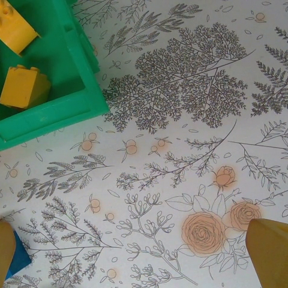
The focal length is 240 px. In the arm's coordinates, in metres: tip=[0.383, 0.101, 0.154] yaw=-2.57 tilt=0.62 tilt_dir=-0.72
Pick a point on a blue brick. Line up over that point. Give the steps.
Blue brick: at (21, 262)
Where the gripper would land: (157, 201)
Gap right in the picture ≈ -0.139 m
Gap up in the picture ≈ -0.058 m
Picture right, in the arm's axes = (cos(yaw), sin(yaw)) = (cos(-2.57), sin(-2.57)) = (-0.841, -0.541)
Picture up, in the arm's axes = (-sin(yaw), cos(yaw)) = (0.541, -0.841)
Move = gap right × picture right + gap up × picture up = -0.139 × (-0.841, -0.541) + (-0.058) × (0.541, -0.841) = (0.086, 0.124) m
Target = tip + move = (0.383, 0.101) + (0.086, 0.124) = (0.469, 0.225) m
Distance to move = √(0.086² + 0.124²) = 0.151 m
Already lined up (within 0.02 m)? 0.151 ≥ 0.02, so no
